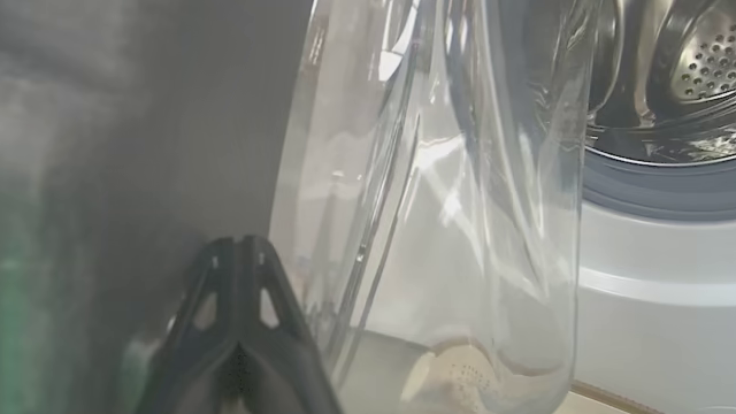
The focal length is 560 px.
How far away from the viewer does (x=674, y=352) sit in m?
0.596

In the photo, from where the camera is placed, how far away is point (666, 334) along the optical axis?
588mm

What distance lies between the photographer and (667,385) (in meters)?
0.620

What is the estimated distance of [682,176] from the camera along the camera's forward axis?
543mm

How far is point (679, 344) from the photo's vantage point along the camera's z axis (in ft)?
1.937
